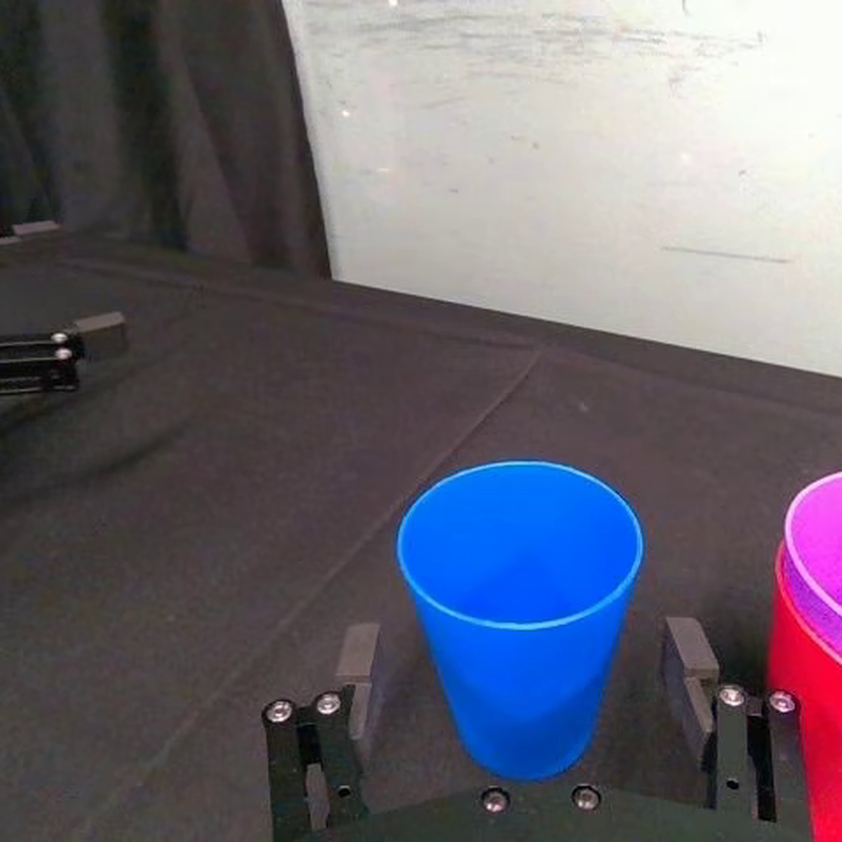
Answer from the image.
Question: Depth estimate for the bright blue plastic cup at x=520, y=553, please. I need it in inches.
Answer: I'd say 8.8 inches.

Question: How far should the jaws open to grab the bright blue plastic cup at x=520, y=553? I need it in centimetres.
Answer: Probably around 5.6 centimetres.

